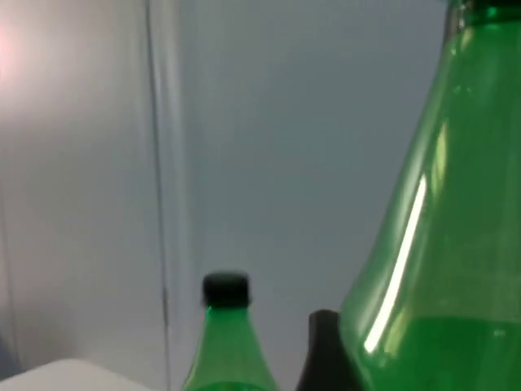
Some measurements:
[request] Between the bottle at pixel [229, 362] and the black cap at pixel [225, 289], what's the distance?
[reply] 0.045 metres
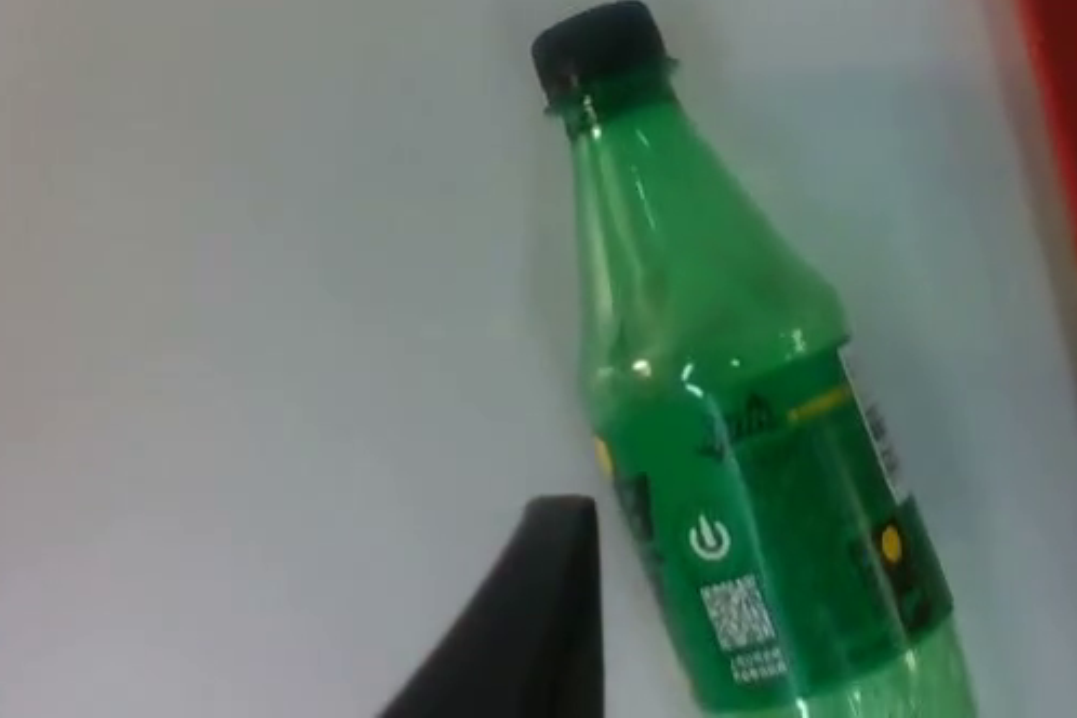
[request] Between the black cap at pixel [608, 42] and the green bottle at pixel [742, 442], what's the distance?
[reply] 0.090 metres
